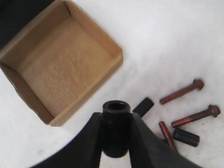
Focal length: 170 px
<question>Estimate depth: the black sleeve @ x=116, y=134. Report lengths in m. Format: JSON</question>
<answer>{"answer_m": 0.098}</answer>
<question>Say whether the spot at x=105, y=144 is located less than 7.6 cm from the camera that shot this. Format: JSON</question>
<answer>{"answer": false}</answer>
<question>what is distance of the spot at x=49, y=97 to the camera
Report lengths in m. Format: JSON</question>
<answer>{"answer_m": 0.306}</answer>
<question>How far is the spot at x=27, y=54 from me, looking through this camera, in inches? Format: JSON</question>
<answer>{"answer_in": 13.0}</answer>
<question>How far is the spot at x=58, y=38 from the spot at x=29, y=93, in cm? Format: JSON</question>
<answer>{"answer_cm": 11.7}</answer>
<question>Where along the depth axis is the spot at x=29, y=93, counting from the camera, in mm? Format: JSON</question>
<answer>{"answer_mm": 300}</answer>
